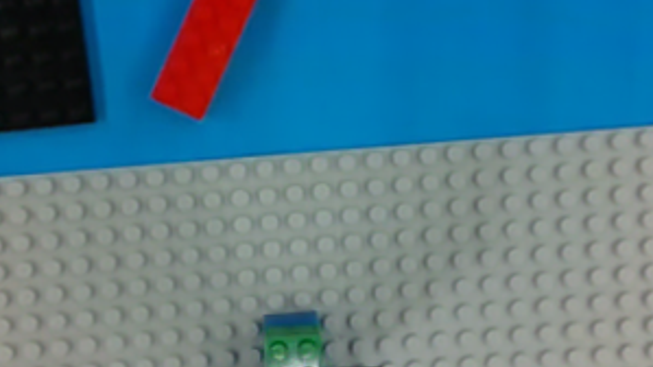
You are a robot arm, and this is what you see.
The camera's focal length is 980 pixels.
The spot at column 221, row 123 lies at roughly 28.3cm from the camera.
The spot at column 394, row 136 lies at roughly 28.7cm from the camera.
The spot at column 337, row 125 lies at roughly 28.6cm from the camera.
